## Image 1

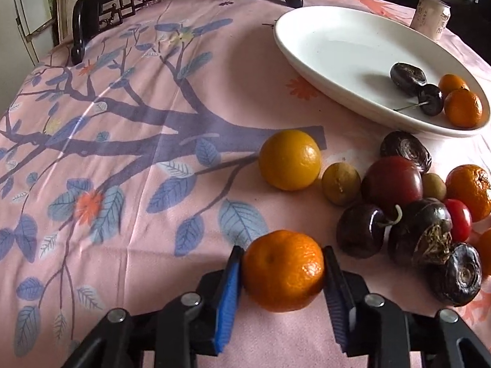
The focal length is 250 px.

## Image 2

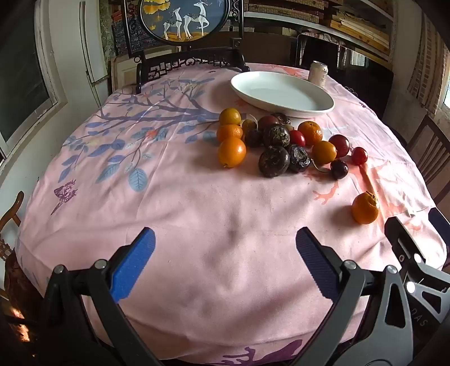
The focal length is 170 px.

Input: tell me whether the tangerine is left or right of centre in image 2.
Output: right
